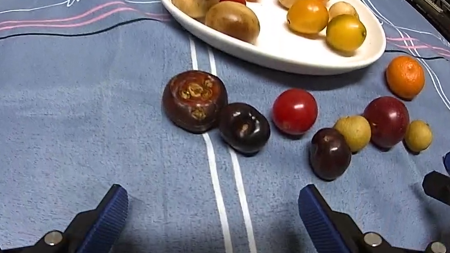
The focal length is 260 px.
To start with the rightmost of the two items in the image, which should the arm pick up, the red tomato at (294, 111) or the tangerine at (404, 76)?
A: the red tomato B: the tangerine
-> B: the tangerine
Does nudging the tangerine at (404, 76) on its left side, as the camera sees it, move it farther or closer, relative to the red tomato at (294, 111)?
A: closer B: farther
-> B: farther
